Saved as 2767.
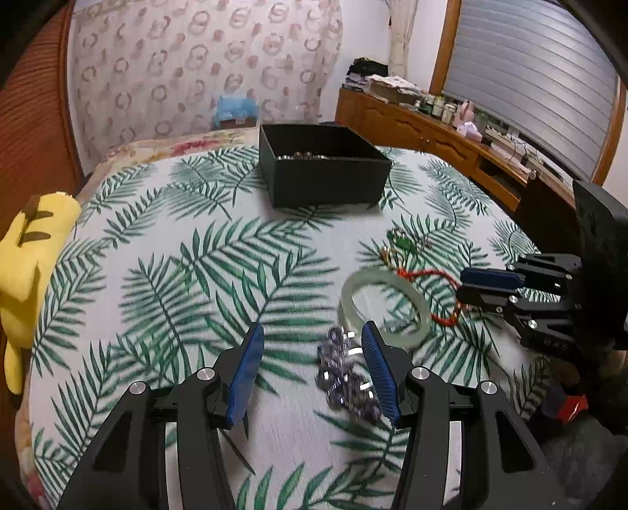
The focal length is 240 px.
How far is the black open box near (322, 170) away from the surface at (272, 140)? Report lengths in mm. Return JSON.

{"value_mm": 121}

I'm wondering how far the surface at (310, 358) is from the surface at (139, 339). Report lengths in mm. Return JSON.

{"value_mm": 120}

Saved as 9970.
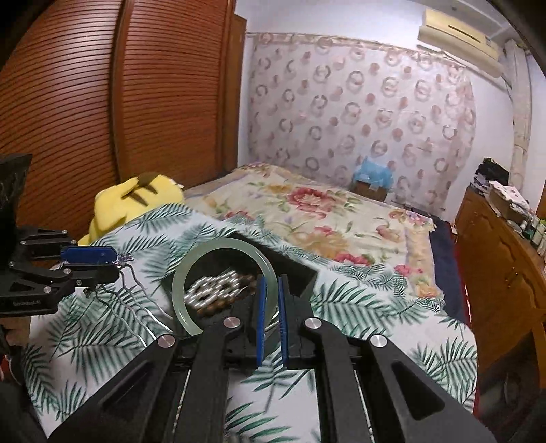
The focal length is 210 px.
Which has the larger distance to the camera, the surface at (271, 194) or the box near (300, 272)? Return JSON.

{"value": "surface at (271, 194)"}

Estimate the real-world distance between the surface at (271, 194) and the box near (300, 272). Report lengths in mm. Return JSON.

{"value_mm": 983}

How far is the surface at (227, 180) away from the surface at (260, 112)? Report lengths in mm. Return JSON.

{"value_mm": 1239}

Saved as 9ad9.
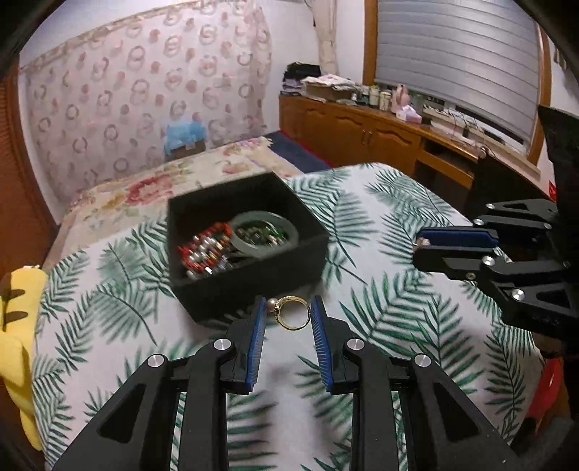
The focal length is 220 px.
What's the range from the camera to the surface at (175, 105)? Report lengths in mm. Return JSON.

{"value_mm": 1445}

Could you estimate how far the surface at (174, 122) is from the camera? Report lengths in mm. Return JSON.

{"value_mm": 1538}

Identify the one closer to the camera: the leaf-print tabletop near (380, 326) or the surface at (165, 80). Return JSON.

{"value": "leaf-print tabletop near (380, 326)"}

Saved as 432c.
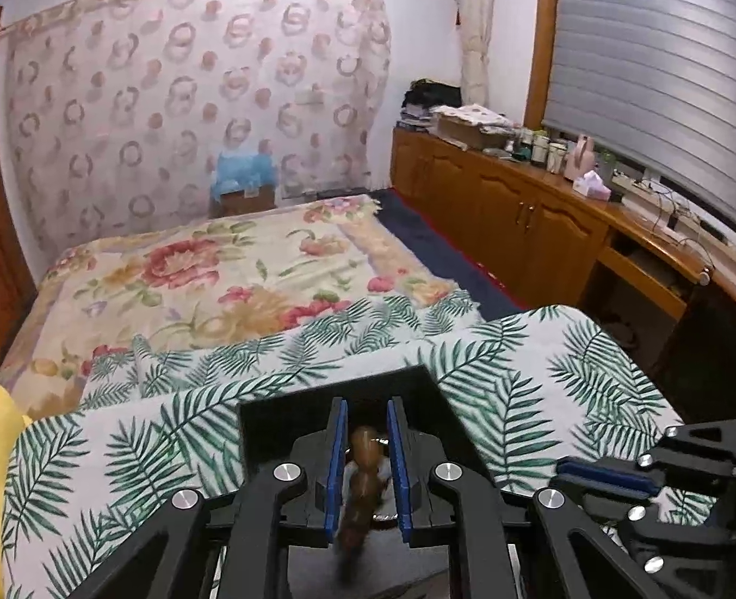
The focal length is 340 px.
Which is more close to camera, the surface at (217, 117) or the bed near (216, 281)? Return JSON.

{"value": "bed near (216, 281)"}

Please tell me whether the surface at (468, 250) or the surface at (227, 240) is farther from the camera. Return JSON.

{"value": "surface at (468, 250)"}

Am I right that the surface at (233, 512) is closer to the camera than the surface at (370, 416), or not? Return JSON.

{"value": true}

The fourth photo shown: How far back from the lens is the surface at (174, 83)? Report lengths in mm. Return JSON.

{"value_mm": 1278}

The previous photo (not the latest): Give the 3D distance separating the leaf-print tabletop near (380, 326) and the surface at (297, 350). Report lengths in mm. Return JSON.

{"value_mm": 75}

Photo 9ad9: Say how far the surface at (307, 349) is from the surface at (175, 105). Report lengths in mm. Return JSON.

{"value_mm": 2072}

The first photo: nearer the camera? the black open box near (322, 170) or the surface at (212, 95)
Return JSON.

{"value": "black open box near (322, 170)"}

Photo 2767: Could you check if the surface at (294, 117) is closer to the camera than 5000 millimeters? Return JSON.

{"value": true}

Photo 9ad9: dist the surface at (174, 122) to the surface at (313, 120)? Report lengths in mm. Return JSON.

{"value_mm": 1214}

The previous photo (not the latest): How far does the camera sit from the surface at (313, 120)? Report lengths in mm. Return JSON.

{"value_mm": 1669}

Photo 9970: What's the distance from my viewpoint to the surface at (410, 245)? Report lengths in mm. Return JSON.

{"value_mm": 858}

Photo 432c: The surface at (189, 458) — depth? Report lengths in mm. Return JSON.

{"value_mm": 200}

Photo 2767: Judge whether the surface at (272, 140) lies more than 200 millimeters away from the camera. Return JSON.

{"value": true}

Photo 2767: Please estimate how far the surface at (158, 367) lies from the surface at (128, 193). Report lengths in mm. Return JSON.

{"value_mm": 249}

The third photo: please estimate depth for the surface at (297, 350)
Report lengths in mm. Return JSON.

{"value_mm": 162}

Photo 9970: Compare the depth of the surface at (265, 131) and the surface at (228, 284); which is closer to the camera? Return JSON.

{"value": "surface at (228, 284)"}

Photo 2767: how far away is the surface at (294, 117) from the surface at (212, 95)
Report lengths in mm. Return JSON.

{"value_mm": 777}

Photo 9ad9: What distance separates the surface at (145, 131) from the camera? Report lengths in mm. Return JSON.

{"value_mm": 1422}

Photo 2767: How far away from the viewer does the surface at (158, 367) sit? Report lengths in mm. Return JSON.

{"value_mm": 121}

